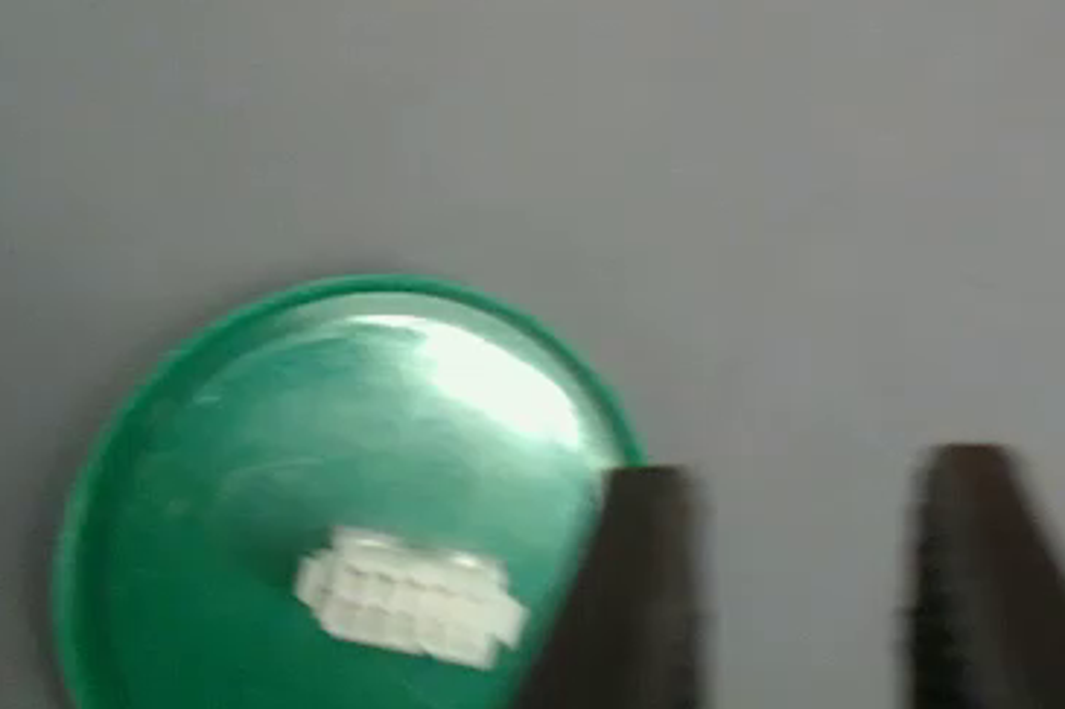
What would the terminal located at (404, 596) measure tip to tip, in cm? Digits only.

3.3

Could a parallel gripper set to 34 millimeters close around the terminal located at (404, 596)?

Yes

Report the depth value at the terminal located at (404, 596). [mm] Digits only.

242

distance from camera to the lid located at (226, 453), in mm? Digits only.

255

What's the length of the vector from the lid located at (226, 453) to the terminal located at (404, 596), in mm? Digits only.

35

